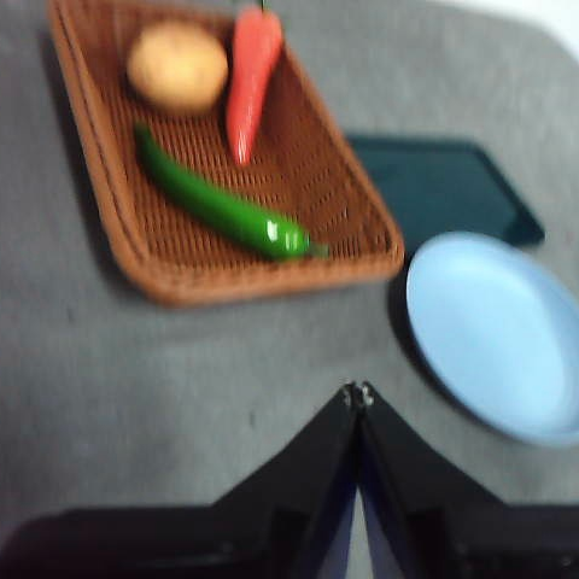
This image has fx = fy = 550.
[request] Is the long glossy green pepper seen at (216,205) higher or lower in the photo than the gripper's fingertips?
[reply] higher
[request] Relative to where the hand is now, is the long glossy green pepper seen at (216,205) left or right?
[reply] left
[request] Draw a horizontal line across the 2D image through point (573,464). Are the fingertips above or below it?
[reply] above
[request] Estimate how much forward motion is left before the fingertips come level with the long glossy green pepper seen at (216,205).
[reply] 25.6 cm
